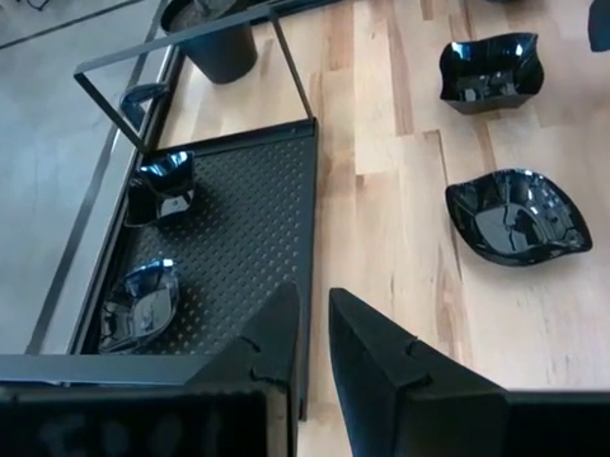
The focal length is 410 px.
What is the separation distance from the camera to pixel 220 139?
1.668 ft

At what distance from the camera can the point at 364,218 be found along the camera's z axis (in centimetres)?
40.2

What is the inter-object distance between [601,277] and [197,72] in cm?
55.7

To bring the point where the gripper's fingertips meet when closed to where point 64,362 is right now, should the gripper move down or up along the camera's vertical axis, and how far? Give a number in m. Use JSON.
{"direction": "down", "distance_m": 0.058}

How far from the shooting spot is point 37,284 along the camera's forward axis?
171.2 cm

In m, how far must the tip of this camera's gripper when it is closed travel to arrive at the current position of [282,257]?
0.29

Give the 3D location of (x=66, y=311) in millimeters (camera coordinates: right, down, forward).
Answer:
(-954, 333, 1579)

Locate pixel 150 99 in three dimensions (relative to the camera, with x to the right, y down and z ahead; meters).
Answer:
(-0.226, -0.189, 0.588)

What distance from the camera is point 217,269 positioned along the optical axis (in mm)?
417

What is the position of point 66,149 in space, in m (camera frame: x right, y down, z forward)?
(-1.313, -0.438, 2.180)

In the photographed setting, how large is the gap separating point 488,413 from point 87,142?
97.06 inches

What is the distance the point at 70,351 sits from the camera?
40.0 centimetres

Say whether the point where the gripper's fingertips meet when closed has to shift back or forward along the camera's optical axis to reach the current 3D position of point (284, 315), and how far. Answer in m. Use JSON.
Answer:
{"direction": "back", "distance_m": 0.024}

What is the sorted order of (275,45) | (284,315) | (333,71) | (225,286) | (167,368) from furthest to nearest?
(275,45) > (333,71) > (225,286) > (167,368) > (284,315)

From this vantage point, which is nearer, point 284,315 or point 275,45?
point 284,315

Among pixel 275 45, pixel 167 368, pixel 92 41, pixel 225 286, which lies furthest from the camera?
pixel 92 41

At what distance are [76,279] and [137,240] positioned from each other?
1421mm

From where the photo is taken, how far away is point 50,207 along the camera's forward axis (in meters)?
1.96

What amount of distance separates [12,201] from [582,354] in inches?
99.72

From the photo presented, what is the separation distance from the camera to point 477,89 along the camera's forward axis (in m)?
0.42

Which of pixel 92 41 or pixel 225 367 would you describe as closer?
pixel 225 367

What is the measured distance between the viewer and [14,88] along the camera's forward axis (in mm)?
2752

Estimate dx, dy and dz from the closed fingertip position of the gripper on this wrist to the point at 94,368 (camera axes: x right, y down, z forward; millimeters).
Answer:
(-120, 58, 109)

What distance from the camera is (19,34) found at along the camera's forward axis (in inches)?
124.81

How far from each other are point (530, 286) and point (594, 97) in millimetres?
203

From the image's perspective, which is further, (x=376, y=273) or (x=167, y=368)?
(x=376, y=273)
